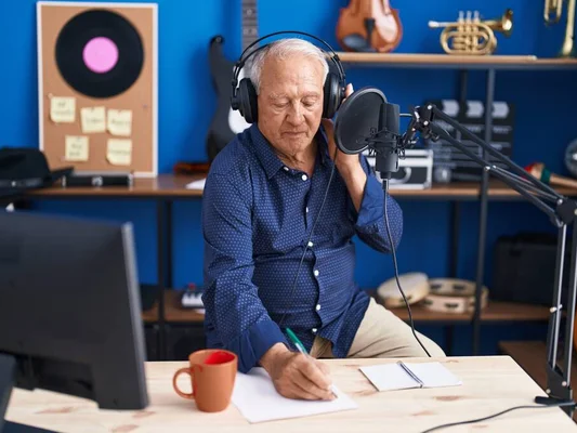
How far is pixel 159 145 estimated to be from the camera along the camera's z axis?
2.87m

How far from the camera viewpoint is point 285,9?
2.79 m

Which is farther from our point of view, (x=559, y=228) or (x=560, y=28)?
(x=560, y=28)

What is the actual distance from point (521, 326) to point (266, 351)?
2.09 meters

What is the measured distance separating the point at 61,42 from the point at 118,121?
385mm

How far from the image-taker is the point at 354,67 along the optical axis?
2765 mm

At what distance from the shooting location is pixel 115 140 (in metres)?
2.83

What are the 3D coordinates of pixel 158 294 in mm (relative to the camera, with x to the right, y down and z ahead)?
(-505, 305, 2657)

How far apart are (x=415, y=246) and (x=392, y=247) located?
4.53 ft

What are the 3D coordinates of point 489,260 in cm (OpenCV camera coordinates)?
(89, 19, 300)

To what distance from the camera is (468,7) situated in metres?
2.82

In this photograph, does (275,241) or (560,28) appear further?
(560,28)

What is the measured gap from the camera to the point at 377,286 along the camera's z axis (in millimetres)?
3023

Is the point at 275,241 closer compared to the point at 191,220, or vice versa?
the point at 275,241

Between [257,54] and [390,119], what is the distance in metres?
0.62

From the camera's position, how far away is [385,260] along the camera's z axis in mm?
3009

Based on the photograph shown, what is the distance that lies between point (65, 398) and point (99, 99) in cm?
191

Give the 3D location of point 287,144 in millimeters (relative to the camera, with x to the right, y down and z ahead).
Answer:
(-3, -185, 1753)

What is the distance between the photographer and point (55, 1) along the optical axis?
108 inches

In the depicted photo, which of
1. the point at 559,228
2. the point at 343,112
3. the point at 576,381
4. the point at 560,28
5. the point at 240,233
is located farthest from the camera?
the point at 560,28

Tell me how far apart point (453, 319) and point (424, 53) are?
1101mm

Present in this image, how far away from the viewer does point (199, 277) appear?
2.98 metres

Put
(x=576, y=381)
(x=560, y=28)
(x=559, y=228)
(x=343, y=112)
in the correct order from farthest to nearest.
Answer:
(x=560, y=28), (x=576, y=381), (x=343, y=112), (x=559, y=228)
